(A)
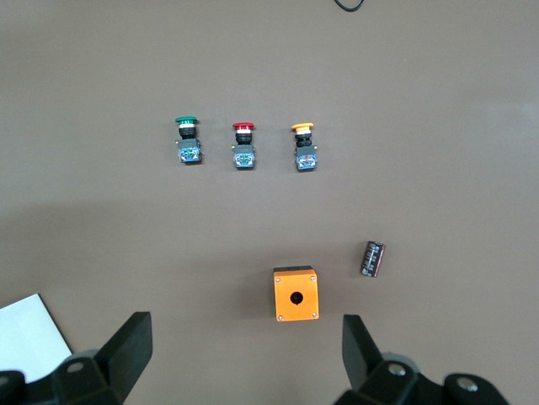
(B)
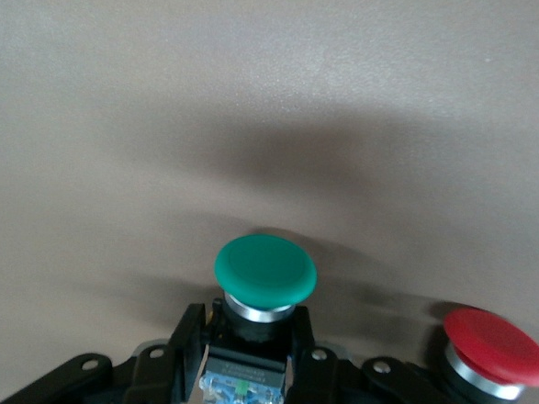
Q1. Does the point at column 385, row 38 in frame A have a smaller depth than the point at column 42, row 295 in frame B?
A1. no

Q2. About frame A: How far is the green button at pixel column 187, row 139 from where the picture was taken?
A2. approx. 56.4 cm

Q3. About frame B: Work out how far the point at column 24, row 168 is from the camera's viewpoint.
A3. approx. 18.0 cm

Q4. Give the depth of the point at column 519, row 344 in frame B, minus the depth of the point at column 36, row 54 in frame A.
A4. -44.2 cm

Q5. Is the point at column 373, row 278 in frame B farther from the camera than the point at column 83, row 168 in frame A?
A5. no

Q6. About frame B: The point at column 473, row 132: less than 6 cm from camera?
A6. no

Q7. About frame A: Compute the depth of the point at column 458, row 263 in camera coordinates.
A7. approx. 61.5 cm

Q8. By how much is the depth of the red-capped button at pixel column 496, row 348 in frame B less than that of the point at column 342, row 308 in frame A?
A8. 48.3 cm

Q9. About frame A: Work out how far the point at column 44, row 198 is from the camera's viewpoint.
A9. approx. 59.5 cm

